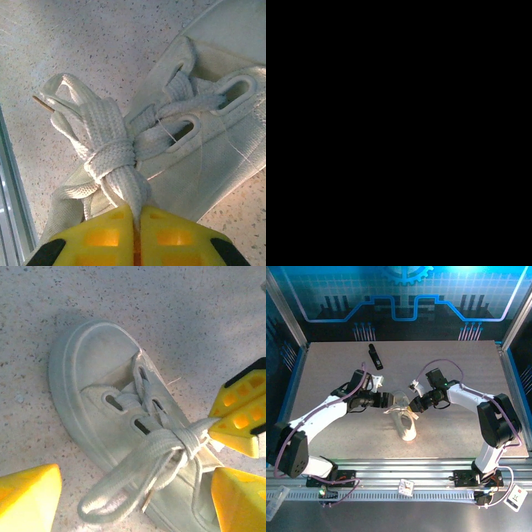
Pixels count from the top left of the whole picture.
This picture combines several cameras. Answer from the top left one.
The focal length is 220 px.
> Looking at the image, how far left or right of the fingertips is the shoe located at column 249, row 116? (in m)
0.053 m to the right or so.
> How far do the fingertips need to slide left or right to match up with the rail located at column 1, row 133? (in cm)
It comes to 22.5 cm to the left.
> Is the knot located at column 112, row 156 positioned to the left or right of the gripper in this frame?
I'd say left.
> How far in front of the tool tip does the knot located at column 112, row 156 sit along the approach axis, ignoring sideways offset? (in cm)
1.5 cm in the pointing direction.
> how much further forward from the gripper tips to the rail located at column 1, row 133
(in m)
Looks like 0.257 m.
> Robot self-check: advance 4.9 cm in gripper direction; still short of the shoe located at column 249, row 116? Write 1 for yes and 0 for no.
0
